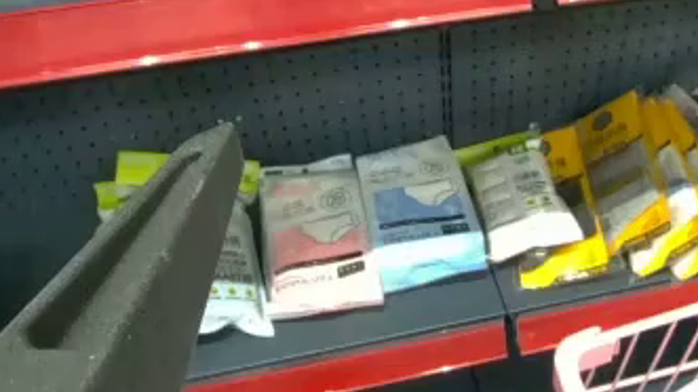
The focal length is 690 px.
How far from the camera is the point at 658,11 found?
774mm

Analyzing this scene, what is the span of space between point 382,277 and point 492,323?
12.3 cm

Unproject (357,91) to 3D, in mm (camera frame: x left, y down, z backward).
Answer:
(-14, -126, -833)

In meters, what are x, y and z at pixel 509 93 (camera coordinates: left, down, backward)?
(-0.203, -0.128, -0.842)

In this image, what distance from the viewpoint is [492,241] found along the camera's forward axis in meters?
0.716

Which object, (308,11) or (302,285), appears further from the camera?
(302,285)

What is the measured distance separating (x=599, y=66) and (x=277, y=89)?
396 mm

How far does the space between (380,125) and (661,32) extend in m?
0.366

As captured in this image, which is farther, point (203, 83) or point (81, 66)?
point (203, 83)

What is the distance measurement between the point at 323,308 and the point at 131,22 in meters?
0.390

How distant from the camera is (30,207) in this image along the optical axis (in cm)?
93.3

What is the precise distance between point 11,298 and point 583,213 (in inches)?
25.48

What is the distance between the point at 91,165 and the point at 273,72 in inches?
10.23

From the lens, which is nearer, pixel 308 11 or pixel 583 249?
pixel 308 11

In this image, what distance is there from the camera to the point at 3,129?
2.796 feet

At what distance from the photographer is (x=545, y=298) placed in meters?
0.705

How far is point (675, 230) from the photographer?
69.0cm

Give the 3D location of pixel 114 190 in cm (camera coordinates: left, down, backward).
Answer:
(26.2, -0.7, -83.5)

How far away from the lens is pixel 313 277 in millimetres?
725

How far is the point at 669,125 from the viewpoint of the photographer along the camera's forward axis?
791 millimetres

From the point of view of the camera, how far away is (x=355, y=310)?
0.727m
